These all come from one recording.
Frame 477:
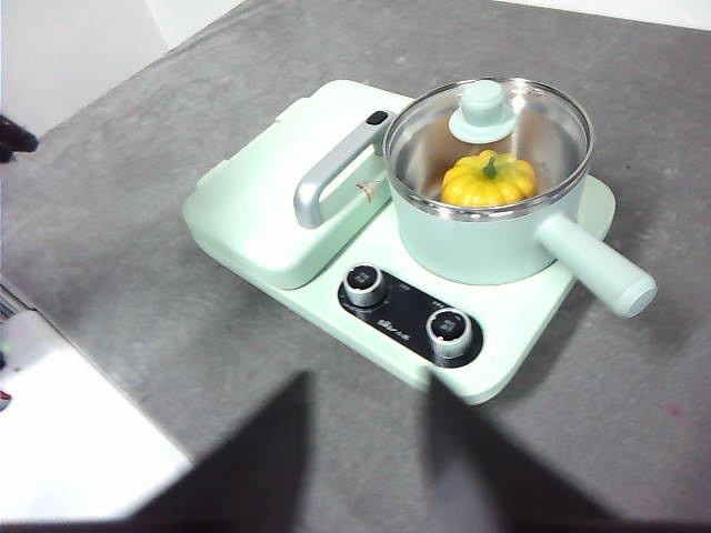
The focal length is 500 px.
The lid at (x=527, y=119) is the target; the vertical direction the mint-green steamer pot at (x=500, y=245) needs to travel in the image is up.
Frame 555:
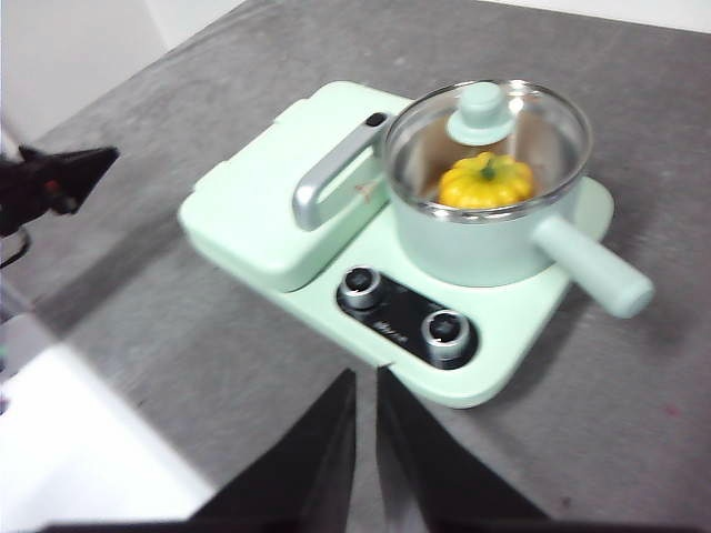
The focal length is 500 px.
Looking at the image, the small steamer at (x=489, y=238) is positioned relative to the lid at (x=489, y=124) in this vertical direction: down.
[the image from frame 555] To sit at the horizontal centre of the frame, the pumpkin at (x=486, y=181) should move left.
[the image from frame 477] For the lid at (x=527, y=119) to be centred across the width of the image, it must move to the left.
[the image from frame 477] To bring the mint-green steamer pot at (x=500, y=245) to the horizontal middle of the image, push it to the left.
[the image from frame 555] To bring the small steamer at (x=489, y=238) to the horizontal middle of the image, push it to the left.
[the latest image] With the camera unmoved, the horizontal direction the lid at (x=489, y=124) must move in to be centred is left.
